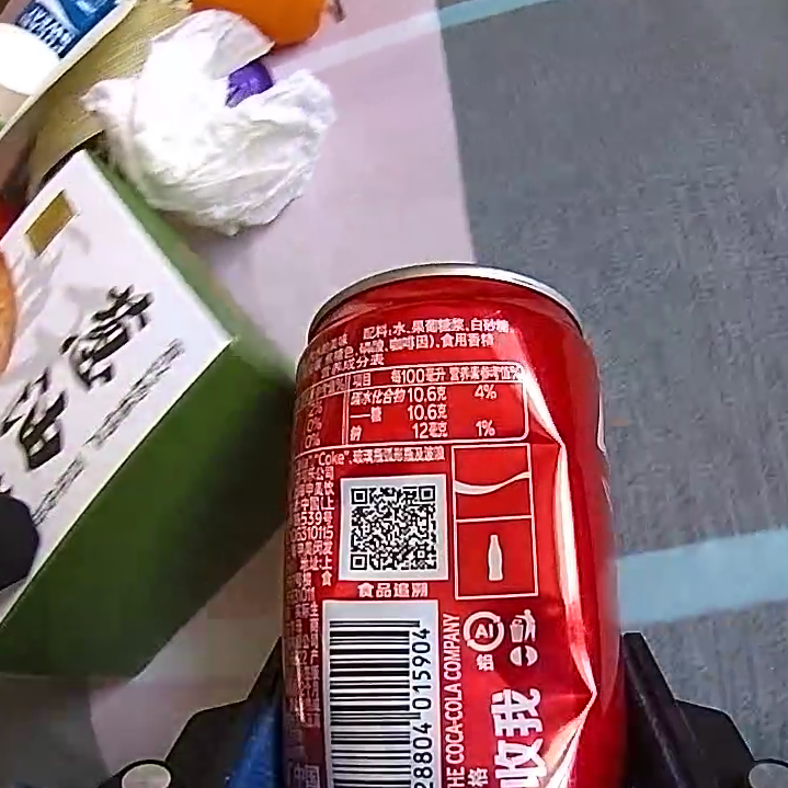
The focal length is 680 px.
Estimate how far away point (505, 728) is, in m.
0.081
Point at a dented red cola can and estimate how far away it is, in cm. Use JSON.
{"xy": [460, 545], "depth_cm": 8.9}
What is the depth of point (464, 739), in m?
0.080
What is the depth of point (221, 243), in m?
0.200
